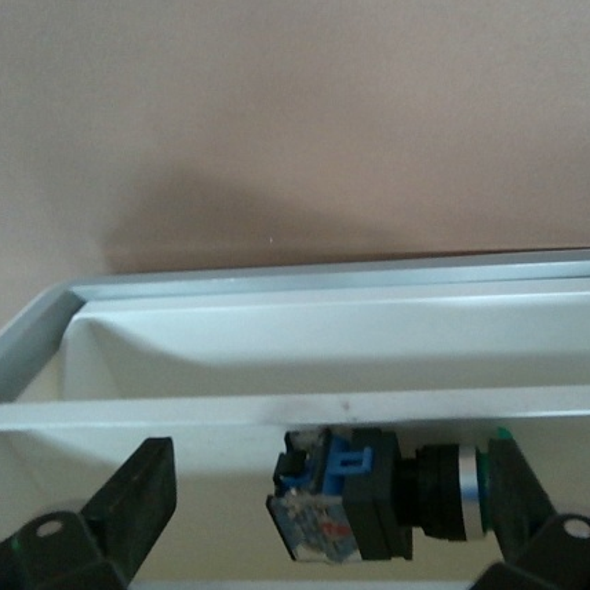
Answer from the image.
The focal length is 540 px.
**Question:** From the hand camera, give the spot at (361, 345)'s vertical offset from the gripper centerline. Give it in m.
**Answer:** Up: 0.020 m

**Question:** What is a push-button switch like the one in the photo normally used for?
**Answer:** It is normally used to start, stop or control an electrical machine or circuit by pressing it.

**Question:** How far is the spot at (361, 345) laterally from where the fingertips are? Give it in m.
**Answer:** Right: 0.008 m

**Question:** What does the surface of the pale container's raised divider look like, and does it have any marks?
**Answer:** It is mostly smooth and plain, with a small dark smudge on it.

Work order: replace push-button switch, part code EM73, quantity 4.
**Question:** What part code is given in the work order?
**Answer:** EM73

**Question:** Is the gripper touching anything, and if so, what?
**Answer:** The right finger appears to touch the switch's green-edged end.

